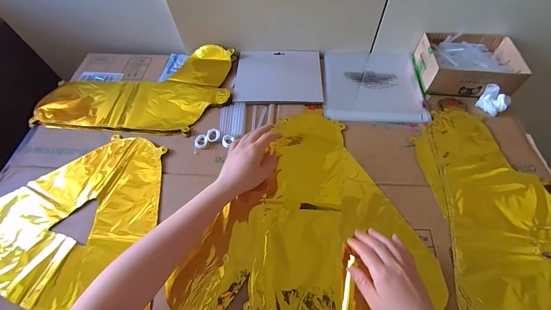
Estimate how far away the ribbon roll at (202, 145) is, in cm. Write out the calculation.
Edge pixels: (198, 135), (198, 153)
Actual span ≈ 3.5 cm
Span in the image = 153 − 135 = 18 px
Focal length ≈ 270 px
Distance from the camera = focal length × actual span / span in the image = 270 × 3.5 / 18 = 52.5 cm
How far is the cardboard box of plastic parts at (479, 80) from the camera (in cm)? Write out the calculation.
Edge pixels: (413, 63), (528, 67)
Actual span ≈ 24.8 cm
Span in the image = √((528 − 413)² + (67 − 63)²) = 115 px
Distance from the camera = focal length × actual span / span in the image = 270 × 24.8 / 115 = 58.2 cm
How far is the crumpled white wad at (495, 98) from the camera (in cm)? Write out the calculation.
Edge pixels: (499, 86), (483, 112)
Actual span ≈ 6.1 cm
Span in the image = √((499 − 483)² + (112 − 86)²) = 31 px
Distance from the camera = focal length × actual span / span in the image = 270 × 6.1 / 31 = 53.1 cm
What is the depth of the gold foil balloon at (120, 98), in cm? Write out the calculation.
Edge pixels: (30, 122), (231, 69)
Actual span ≈ 45.6 cm
Span in the image = √((231 − 30)² + (122 − 69)²) = 208 px
Distance from the camera = focal length × actual span / span in the image = 270 × 45.6 / 208 = 59.2 cm
